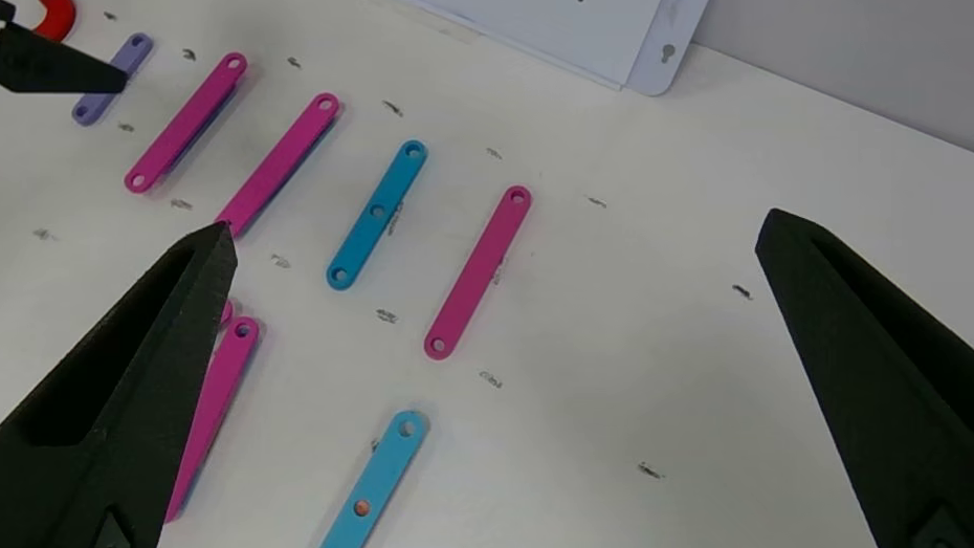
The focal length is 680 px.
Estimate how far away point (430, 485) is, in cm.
39.4
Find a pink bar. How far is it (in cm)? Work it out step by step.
Position in the image: (190, 122)
Edge pixels: (132, 191), (243, 55)
Apparent size = √((243 - 132)² + (191 - 55)²) = 176 px
True size ≈ 12.9 cm
Depth = focal length · true size / apparent size = 680 · 12.9 / 176 = 49.8 cm
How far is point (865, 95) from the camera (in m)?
0.456
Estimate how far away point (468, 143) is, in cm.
48.0
